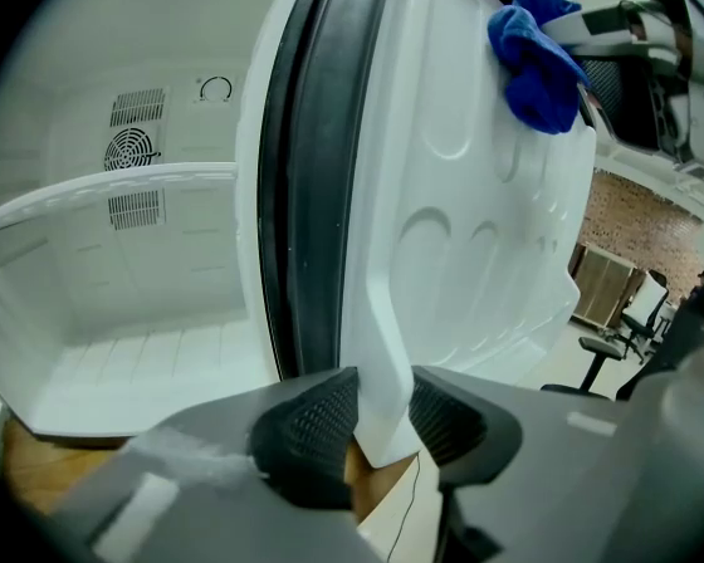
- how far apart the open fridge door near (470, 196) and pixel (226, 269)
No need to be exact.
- That's roughly 14 inches.
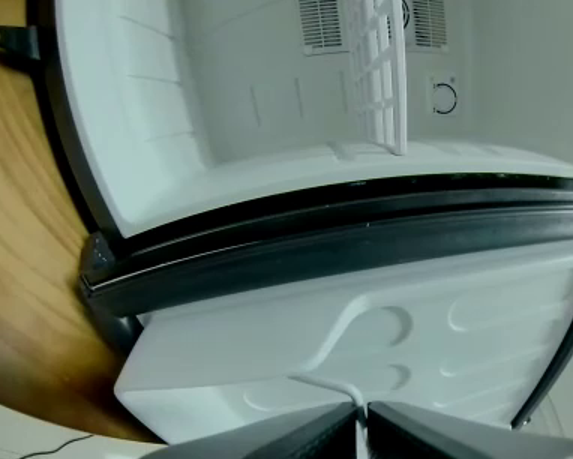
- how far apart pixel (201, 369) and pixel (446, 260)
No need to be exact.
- That's roughly 6 inches.
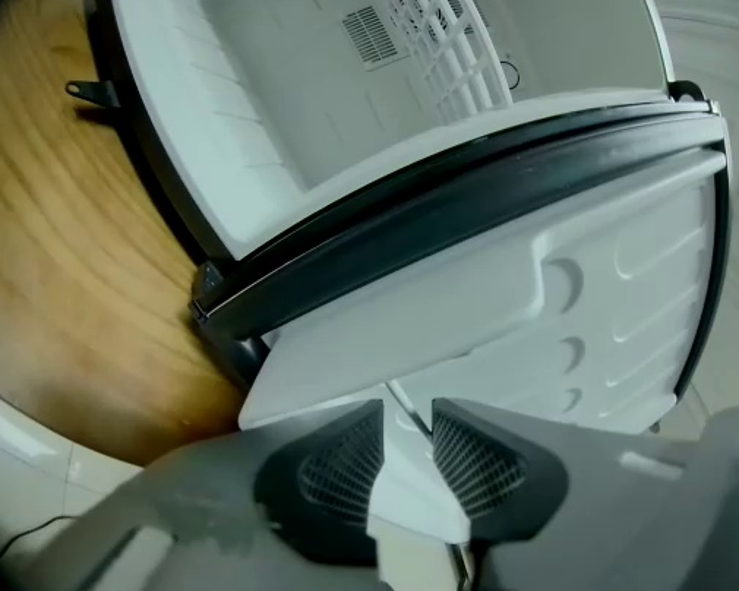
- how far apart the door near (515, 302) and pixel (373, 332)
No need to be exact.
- That's roughly 2 inches.
